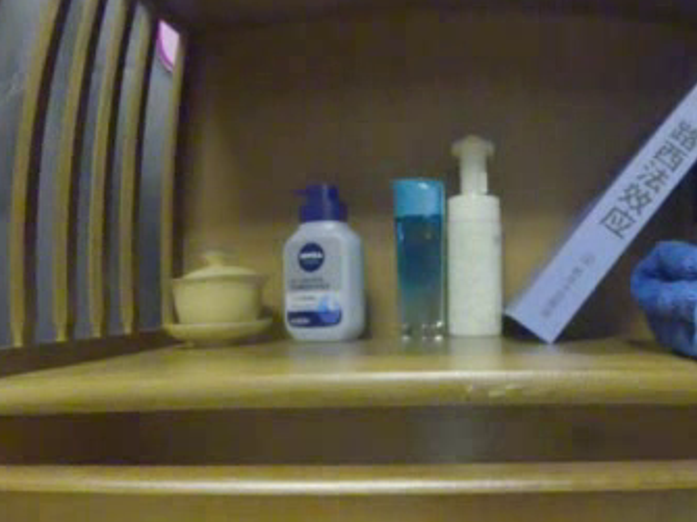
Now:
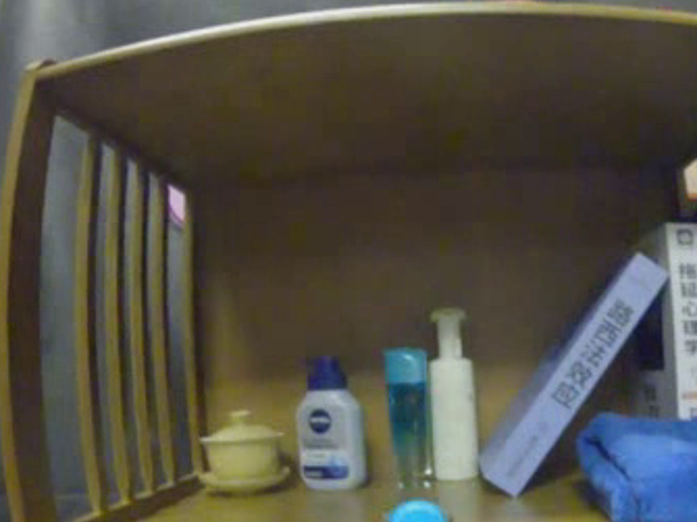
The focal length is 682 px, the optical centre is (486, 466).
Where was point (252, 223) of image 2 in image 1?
[254, 67]
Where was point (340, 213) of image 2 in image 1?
[354, 49]
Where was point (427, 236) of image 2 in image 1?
[453, 73]
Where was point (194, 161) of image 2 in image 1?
out of view
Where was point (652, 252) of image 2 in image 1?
out of view
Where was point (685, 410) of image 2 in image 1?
out of view
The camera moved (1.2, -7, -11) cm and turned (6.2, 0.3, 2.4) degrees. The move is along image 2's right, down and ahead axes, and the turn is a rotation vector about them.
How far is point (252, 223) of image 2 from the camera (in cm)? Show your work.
Match in image 1: (254, 67)
Lens distortion: too large to triangulate
Estimated depth ≈ 64.5 cm
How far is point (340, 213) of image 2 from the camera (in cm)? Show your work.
Match in image 1: (354, 49)
Lens distortion: too large to triangulate
Estimated depth ≈ 65.1 cm
